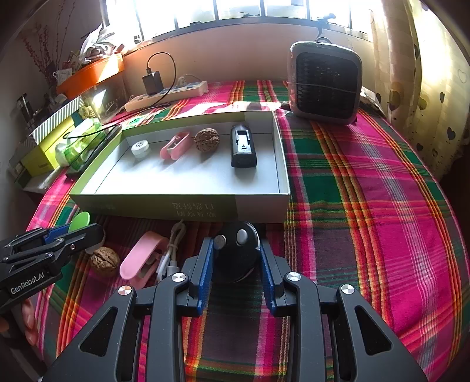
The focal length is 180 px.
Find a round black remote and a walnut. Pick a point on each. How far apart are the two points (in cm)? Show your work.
Round black remote: at (236, 250), depth ≈ 10.9 cm
Walnut: at (104, 261), depth ≈ 11.5 cm
Offset in the image plane ≈ 11.1 cm
Depth offset = 11.5 − 10.9 = 0.6 cm
Straight-line distance = √(offset in the image plane² + depth offset²) = √(11.1² + 0.6²) = 11.1 cm
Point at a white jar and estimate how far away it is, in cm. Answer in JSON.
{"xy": [140, 148], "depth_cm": 22.2}
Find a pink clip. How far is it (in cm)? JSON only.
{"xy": [175, 145], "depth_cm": 22.4}
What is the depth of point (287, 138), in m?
0.229
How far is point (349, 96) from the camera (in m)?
0.195
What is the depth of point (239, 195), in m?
0.124
